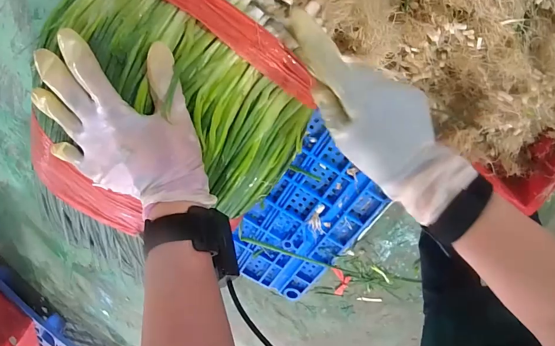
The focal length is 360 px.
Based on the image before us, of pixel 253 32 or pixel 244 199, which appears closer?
pixel 253 32

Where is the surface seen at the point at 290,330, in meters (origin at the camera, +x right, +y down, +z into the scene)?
(0.032, 0.532, 1.144)

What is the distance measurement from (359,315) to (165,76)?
3.316 feet

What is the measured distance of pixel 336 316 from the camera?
1.079 meters

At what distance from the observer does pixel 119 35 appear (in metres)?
0.261

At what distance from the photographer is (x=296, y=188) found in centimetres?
54.8

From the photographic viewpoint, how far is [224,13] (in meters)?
0.277

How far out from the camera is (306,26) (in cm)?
27.8

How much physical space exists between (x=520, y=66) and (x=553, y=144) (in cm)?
14.6

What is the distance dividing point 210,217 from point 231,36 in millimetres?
151

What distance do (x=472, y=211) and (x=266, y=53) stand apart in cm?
21.0

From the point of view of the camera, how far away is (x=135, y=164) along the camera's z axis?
10.78 inches

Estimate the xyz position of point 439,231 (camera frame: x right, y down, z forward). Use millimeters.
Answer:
(130, 48, 269)

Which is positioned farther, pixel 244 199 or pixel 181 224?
pixel 244 199

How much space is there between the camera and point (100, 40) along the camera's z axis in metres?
0.260

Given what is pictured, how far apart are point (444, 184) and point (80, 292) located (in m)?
1.713

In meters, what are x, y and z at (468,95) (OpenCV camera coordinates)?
(0.258, -0.107, 0.436)

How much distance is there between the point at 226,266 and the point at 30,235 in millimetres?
1394

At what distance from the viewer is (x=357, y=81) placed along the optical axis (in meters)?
0.273

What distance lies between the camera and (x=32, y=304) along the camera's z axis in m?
1.636
